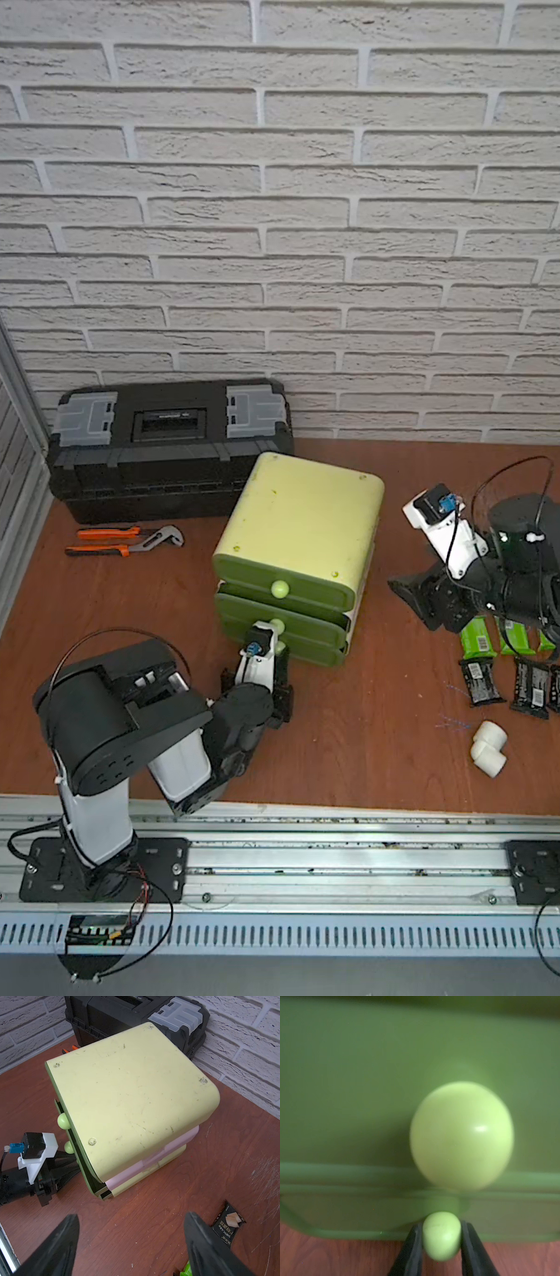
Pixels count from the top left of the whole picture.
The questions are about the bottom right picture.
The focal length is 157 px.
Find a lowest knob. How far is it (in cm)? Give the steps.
Pixel: (441, 1241)
Opposite edges: (423, 1236), (460, 1236)
Span in the image = 460 − 423 = 37 px
Actual span ≈ 1.9 cm
Depth = focal length × actual span / span in the image = 157 × 1.9 / 37 = 8.1 cm
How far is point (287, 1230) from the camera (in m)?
0.120
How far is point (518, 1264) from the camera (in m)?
0.114
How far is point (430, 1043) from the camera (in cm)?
4.2
